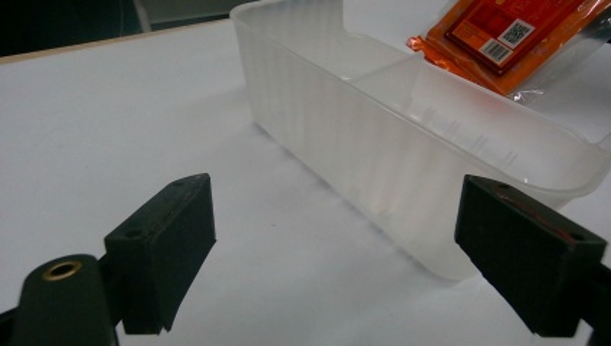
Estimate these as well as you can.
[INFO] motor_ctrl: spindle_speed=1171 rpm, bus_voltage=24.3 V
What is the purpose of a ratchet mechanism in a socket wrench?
It allows the handle to be swung back without turning the fastener, so that the wrench need not be removed and repositioned after each stroke.
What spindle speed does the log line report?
The log line reports a spindle speed of 1171 rpm.
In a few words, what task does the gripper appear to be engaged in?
Possibly approaching a plastic container
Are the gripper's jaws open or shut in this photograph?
The gripper's jaws are open.
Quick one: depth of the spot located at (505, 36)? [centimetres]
33.2
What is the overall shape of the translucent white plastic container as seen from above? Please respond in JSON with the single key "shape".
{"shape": "elongated rectangle with rounded corners"}
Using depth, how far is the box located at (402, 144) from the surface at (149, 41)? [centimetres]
38.5
